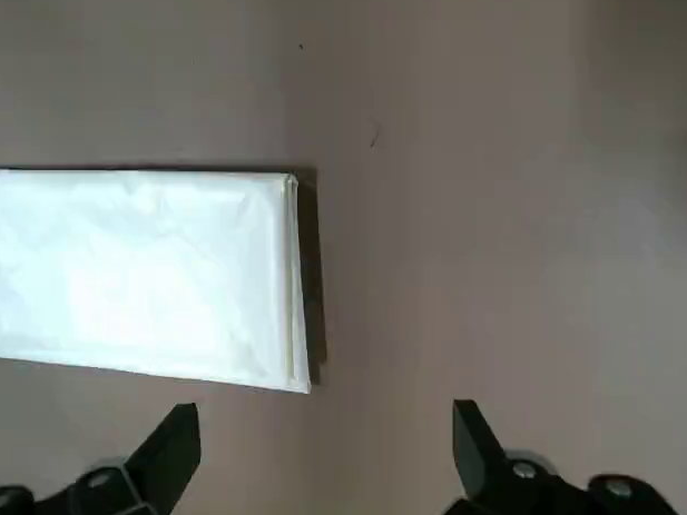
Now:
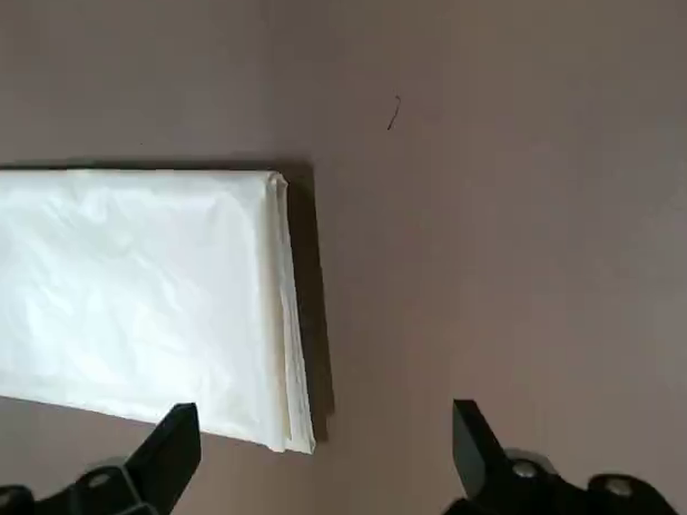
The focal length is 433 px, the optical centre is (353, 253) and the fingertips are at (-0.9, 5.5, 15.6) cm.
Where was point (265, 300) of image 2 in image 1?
[279, 272]
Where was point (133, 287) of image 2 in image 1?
[170, 263]
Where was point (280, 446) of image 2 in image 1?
[284, 389]
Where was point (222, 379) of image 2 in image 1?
[240, 337]
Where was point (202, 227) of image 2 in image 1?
[232, 216]
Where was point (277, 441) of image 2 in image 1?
[283, 385]
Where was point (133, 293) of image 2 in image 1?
[169, 268]
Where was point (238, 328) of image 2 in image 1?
[256, 295]
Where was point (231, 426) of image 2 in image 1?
[245, 374]
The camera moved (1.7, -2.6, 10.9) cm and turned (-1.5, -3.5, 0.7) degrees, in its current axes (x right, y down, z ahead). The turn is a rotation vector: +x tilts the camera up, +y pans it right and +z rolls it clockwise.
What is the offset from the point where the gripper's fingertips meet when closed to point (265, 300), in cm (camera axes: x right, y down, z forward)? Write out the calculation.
In image 1: (279, 272)
Lens distortion: small
With the camera's turn undone = (279, 272) rotated by (1.5, 3.5, -0.7) degrees = (306, 261)
Parallax in x = 306 - 265 = 41 px
Pixels from centre = 306 - 353 = -47 px
Depth = (focal length * move right - pixels from centre * move ahead) / parallax = (433 * 1.7 - (-47) * 10.9) / 41 = (736.1 - (-512.3)) / 41 = 1248.4 / 41 = 30.4 cm
Right of the camera = (x - centre x) * depth / focal length = (265 - 353) * 30.4 / 433 = -6.2 cm
Down from the camera = (y - centre y) * depth / focal length = (300 - 253) * 30.4 / 433 = 3.3 cm
Offset = (right, down, depth) - fingertips = (-6.2, 3.3, 30.4) - (-0.9, 5.5, 15.6) = (-5.3, -2.2, 14.8) cm
Between the fingers? no
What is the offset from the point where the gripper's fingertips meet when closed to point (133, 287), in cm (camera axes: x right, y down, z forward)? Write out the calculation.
In image 1: (170, 263)
Lens distortion: small
With the camera's turn undone = (170, 263) rotated by (1.5, 3.5, -0.7) degrees = (201, 254)
Parallax in x = 201 - 133 = 68 px
Pixels from centre = 201 - 353 = -152 px
Depth = (focal length * move right - pixels from centre * move ahead) / parallax = (433 * 1.7 - (-152) * 10.9) / 68 = (736.1 - (-1656.8)) / 68 = 2392.9 / 68 = 35.2 cm
Right of the camera: about -18.0 cm
Down from the camera: about 2.8 cm
Offset = (right, down, depth) - fingertips = (-18.0, 2.8, 35.2) - (-0.9, 5.5, 15.6) = (-17.1, -2.7, 19.6) cm
Between the fingers? no
